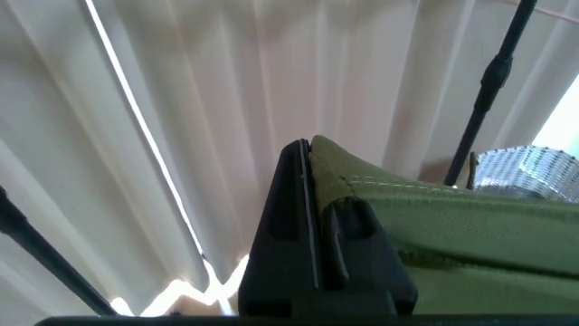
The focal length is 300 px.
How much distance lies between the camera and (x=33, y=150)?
535 mm

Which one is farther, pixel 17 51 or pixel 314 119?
pixel 314 119

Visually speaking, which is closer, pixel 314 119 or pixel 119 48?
pixel 119 48

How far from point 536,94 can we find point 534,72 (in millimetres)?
134

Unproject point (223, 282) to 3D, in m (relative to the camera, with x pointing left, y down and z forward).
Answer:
(0.211, 0.438, 1.011)

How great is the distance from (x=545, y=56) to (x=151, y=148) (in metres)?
1.141

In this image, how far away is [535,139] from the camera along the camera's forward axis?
1161 millimetres

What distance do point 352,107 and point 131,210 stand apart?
0.642 metres

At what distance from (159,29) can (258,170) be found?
0.380 meters

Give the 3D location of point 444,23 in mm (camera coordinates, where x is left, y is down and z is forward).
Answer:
(-377, -310, 681)

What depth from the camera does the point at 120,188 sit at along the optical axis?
0.718 metres

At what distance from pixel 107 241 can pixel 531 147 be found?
119.4 centimetres

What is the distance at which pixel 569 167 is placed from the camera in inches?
31.44

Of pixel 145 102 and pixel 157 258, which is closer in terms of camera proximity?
pixel 145 102

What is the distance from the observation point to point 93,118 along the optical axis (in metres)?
0.574

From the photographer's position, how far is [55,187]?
1.928ft

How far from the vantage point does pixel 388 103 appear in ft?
2.486

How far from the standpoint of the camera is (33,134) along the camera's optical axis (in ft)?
1.732

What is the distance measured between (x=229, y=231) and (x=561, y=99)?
1.251m

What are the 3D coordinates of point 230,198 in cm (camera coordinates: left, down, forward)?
(15.2, 11.7, 83.2)

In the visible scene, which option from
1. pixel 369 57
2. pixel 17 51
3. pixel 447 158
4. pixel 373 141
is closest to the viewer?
pixel 17 51

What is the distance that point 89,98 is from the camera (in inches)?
21.30

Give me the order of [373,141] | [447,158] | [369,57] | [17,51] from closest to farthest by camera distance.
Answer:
1. [17,51]
2. [369,57]
3. [373,141]
4. [447,158]
